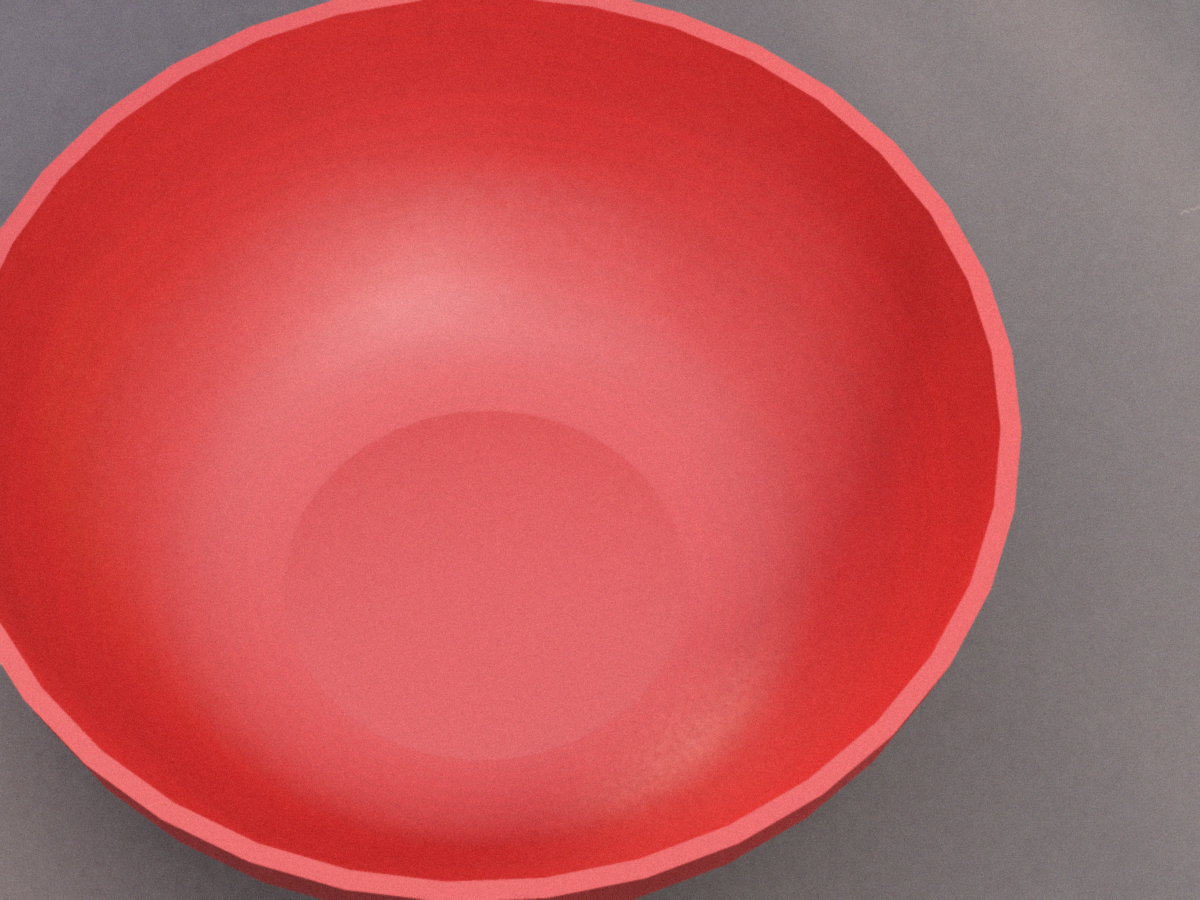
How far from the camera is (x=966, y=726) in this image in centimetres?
60.8

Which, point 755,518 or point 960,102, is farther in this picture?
point 960,102

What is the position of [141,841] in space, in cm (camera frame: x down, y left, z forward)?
(6.0, 7.0, 59.7)

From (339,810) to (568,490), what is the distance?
0.227 feet

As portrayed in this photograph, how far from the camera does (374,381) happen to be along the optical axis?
63.5 centimetres

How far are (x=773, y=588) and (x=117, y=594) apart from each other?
0.335ft

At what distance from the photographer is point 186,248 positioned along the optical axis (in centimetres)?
62.0

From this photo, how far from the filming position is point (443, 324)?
2.091 feet

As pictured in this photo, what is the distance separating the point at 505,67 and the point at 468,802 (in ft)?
0.39

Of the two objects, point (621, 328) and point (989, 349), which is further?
point (621, 328)

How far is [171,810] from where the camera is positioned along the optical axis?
539mm

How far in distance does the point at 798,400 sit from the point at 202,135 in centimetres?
10.3

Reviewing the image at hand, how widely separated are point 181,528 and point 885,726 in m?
0.13

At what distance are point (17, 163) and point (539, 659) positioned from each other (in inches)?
5.22

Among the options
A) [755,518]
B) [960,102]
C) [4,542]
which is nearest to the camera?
[4,542]

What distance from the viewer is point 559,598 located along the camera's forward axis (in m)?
0.61

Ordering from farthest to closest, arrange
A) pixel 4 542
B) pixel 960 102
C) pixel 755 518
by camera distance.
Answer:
pixel 960 102
pixel 755 518
pixel 4 542

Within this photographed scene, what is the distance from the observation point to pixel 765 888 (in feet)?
1.95

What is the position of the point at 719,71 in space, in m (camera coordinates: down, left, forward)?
(-0.059, -0.019, 0.613)

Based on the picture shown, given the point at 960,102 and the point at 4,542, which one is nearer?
the point at 4,542

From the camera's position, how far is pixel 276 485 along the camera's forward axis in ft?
2.05

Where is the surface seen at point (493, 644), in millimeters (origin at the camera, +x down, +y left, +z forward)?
(30, 17, 611)

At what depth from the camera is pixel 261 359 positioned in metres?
0.63
